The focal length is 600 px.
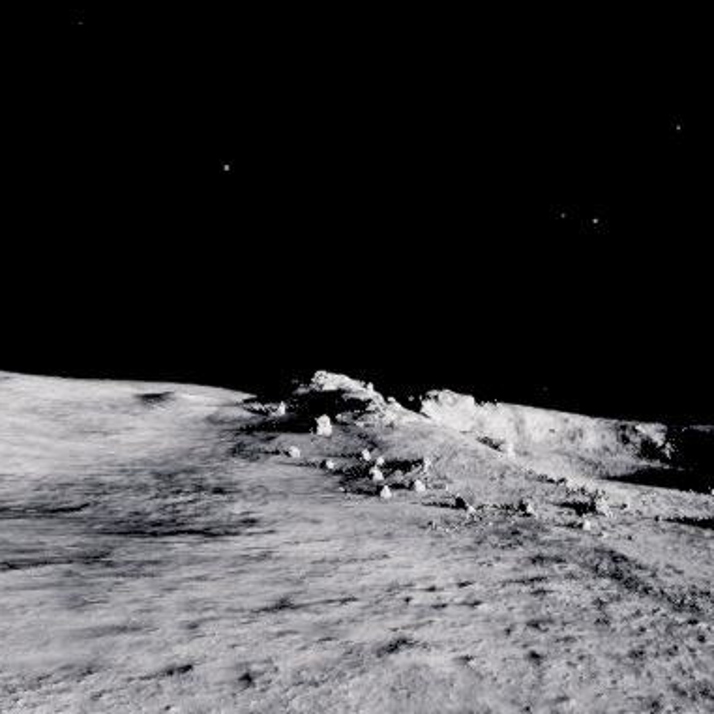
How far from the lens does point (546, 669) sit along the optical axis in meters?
11.5

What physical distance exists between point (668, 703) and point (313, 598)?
811 centimetres

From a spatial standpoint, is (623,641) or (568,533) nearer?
(623,641)

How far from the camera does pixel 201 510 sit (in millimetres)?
35327

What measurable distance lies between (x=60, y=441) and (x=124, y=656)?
67031mm

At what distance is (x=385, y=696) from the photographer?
30.4 ft

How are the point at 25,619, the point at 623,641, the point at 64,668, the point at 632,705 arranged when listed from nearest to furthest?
the point at 64,668 < the point at 632,705 < the point at 25,619 < the point at 623,641

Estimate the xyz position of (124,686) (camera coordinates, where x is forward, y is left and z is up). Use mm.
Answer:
(8487, 2872, -4255)

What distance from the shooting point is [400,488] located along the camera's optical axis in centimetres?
5725

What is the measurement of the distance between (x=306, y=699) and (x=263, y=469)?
189 ft

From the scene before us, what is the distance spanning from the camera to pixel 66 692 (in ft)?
26.5

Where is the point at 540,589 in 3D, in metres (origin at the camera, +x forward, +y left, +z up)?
(20.05, -6.37, -7.97)

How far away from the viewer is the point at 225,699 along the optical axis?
8.42m

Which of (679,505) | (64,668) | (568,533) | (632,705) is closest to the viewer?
(64,668)

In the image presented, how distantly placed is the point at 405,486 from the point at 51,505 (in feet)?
110

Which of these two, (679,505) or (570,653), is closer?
(570,653)

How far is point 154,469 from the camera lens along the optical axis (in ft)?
190

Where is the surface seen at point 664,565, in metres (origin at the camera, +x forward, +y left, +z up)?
(28.90, -15.70, -10.68)

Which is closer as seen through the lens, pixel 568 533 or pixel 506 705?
pixel 506 705

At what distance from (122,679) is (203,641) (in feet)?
7.11

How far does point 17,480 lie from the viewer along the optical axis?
41.9 m

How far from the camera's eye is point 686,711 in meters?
10.0

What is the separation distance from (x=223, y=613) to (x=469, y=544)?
19605mm
